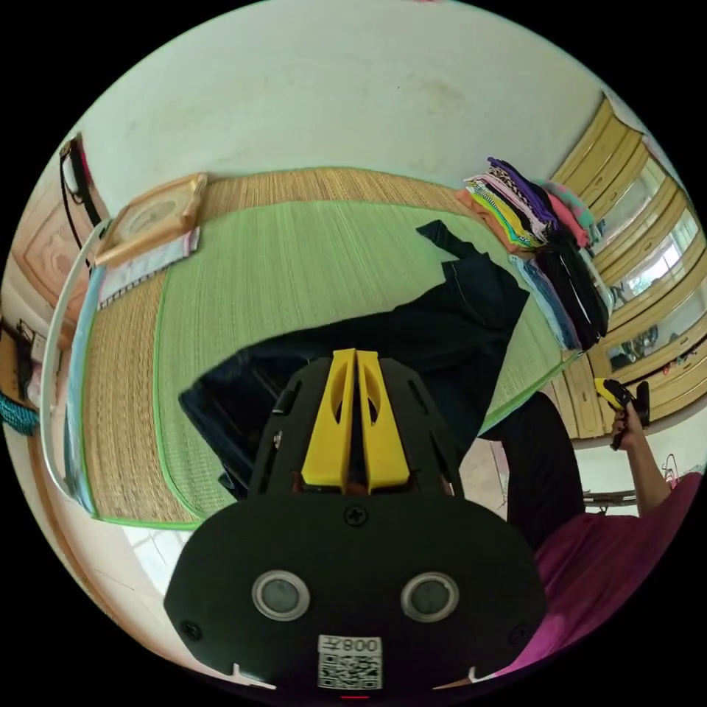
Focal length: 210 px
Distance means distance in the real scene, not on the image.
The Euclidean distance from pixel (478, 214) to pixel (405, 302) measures 1.270 meters.
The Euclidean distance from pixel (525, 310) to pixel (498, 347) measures 0.479 meters.
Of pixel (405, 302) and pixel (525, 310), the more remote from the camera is pixel (525, 310).
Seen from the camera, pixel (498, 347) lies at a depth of 0.766 meters.
